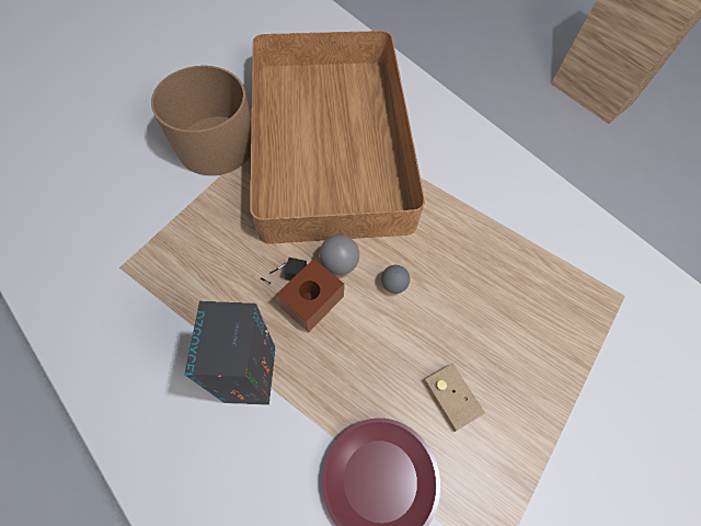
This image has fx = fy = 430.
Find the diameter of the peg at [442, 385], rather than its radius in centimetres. 1.1
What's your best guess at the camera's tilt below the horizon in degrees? 63
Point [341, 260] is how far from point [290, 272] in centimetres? 7.3
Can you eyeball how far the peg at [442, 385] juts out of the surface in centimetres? 0.7
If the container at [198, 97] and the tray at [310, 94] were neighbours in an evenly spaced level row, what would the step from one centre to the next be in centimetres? 19.0
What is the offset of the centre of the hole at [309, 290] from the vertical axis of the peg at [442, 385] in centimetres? 20.2
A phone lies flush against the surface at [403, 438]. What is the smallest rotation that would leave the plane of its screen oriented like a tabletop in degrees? 27
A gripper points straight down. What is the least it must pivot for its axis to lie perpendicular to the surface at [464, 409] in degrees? 0
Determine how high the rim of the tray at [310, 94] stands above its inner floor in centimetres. 6.4
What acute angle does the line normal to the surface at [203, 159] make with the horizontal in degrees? 3
